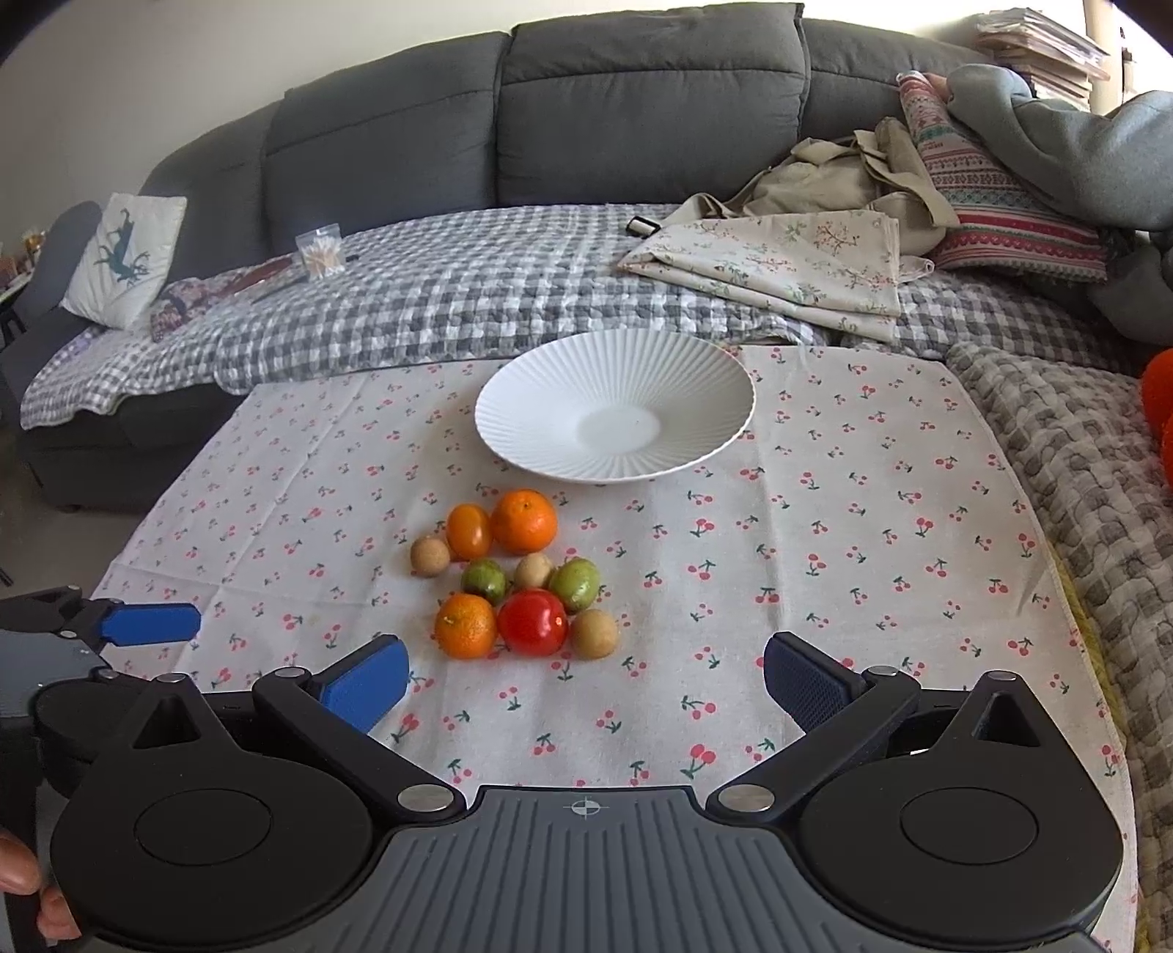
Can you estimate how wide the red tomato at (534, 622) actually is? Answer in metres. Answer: Approximately 0.040 metres.
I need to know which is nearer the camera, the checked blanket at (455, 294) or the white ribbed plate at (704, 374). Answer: The white ribbed plate is in front.
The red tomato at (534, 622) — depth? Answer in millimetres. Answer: 285 millimetres from the camera.
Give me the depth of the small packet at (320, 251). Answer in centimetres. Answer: Somewhere near 69.4 centimetres.
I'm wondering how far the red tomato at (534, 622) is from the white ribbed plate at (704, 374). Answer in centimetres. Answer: It's about 26.2 centimetres.
